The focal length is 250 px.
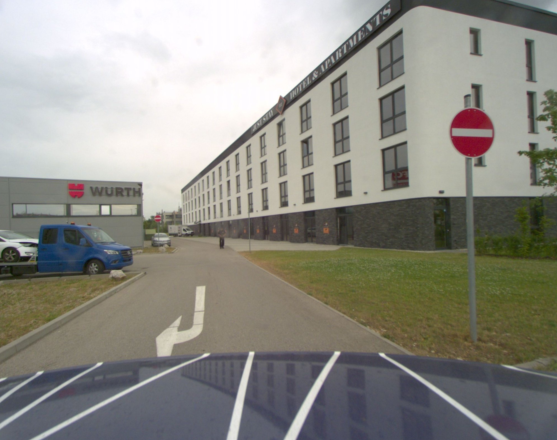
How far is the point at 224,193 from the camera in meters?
42.7

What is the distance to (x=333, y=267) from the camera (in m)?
9.93

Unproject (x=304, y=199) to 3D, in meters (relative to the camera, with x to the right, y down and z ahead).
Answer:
(2.21, -1.87, 23.47)

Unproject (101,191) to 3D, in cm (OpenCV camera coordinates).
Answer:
(-1672, -266, 2221)

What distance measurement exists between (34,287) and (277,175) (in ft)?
71.9

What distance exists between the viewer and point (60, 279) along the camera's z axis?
9.91m

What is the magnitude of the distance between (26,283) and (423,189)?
1866 centimetres

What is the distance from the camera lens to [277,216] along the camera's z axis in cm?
2733

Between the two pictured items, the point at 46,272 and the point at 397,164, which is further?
the point at 397,164

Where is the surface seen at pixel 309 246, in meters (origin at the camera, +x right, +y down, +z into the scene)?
(2.43, 2.17, 21.25)

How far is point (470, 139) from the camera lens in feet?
10.7

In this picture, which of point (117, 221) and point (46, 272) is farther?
point (117, 221)

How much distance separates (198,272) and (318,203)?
1341cm

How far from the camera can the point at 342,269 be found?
9.34 m

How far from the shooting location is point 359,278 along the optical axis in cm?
783

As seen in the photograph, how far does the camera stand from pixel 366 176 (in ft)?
57.1

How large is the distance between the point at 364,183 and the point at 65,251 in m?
16.8

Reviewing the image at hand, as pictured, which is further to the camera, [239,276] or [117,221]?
[117,221]

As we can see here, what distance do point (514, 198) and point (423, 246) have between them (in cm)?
728

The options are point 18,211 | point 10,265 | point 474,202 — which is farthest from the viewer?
point 18,211

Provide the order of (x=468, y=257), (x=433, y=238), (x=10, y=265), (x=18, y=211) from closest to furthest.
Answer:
(x=10, y=265), (x=468, y=257), (x=433, y=238), (x=18, y=211)

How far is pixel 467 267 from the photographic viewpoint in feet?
30.4

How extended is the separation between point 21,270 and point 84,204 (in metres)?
15.1
